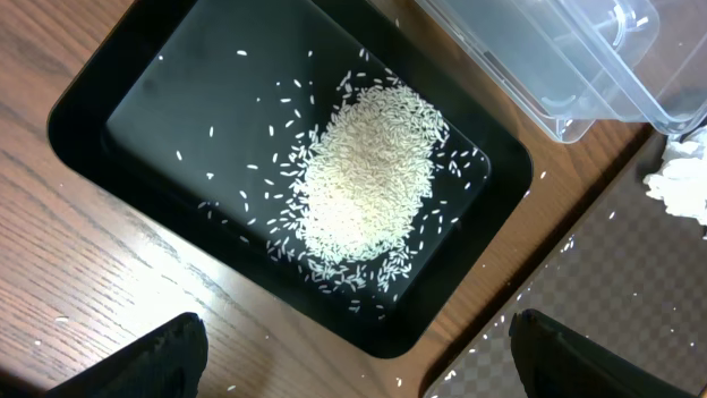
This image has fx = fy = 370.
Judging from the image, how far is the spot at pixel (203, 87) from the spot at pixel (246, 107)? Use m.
0.031 m.
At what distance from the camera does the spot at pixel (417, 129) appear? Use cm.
28.6 cm.
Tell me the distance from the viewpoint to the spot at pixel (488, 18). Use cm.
25.3 cm.
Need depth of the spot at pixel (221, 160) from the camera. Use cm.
26.1 cm.
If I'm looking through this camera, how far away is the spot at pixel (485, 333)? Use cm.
32.3 cm.
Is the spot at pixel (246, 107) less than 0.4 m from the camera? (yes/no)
Yes.
